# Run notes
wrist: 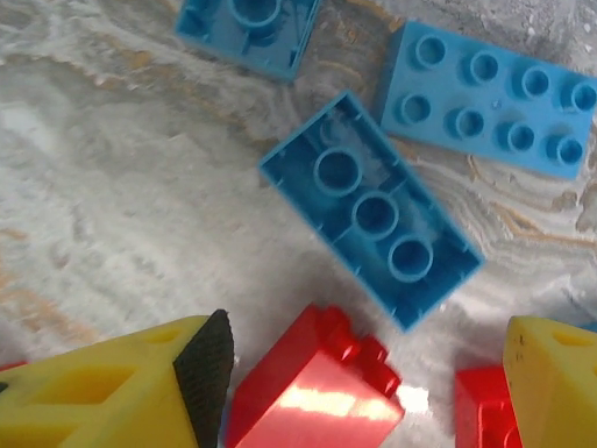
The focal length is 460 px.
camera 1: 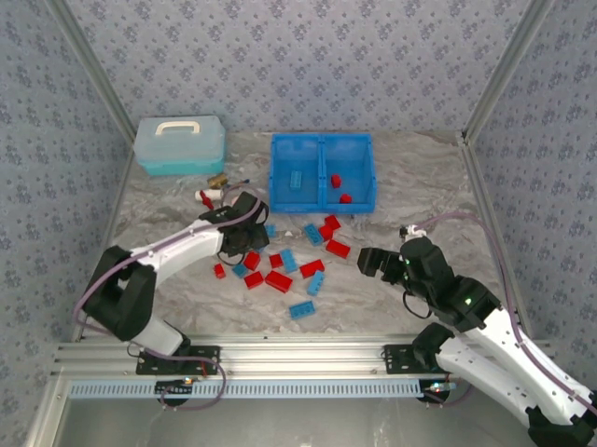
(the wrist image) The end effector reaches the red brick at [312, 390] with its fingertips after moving 13 mm to the left, 31 mm down and 13 mm forward.
